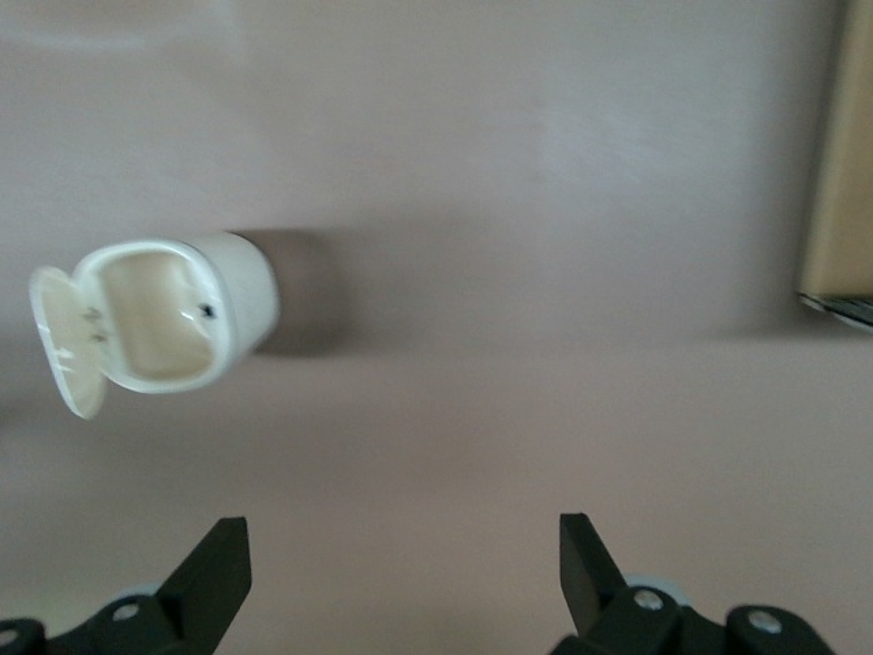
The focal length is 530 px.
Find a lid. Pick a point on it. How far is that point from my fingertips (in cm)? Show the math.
Where the fingertips would meet: at (409, 509), depth ≈ 15.5 cm
Lid: at (64, 319), depth ≈ 40.3 cm
Ahead = object depth - fingertip depth = 40.3 - 15.5 = 24.8 cm
Right of the fingertips ≈ -28.3 cm
Down from the fingertips ≈ -6.0 cm
Total distance = √(ahead² + right² + down²) = √(24.8² + (-28.3)² + (-6.0)²) = 38.1 cm
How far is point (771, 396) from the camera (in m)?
0.547
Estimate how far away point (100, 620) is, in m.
0.094
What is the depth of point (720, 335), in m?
0.535
